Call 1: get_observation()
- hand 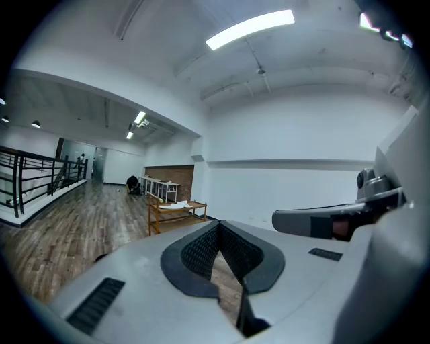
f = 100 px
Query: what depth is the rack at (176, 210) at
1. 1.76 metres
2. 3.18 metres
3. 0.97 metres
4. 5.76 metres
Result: 3. 0.97 metres
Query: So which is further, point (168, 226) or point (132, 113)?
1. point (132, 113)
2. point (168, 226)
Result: 1. point (132, 113)
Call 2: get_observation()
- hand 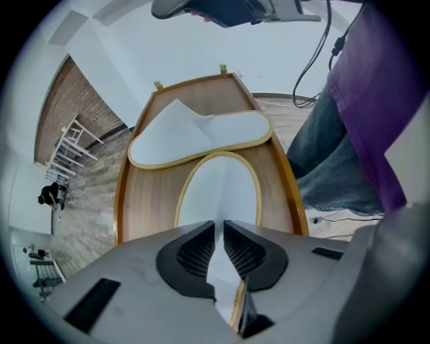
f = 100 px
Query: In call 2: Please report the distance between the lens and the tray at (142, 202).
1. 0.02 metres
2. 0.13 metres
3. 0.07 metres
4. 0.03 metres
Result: 2. 0.13 metres
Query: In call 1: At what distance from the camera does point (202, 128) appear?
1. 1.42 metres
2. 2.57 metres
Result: 2. 2.57 metres
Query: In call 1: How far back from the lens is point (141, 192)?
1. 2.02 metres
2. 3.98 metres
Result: 2. 3.98 metres
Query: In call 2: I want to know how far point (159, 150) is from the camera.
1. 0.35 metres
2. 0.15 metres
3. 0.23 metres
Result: 2. 0.15 metres
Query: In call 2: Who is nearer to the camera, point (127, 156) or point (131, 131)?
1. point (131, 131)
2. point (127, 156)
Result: 2. point (127, 156)
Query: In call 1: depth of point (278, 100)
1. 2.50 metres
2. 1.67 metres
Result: 2. 1.67 metres
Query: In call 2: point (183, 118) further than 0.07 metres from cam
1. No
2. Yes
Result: 2. Yes
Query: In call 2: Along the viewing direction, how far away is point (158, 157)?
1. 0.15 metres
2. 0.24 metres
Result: 1. 0.15 metres
